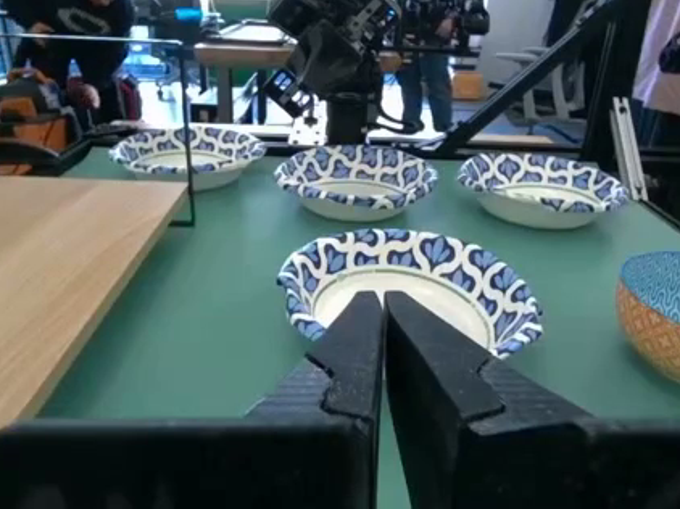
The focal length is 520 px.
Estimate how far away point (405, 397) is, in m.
0.084
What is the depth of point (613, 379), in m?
0.355
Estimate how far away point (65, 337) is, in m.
0.295
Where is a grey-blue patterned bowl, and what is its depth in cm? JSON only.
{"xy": [422, 264], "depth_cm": 44.0}
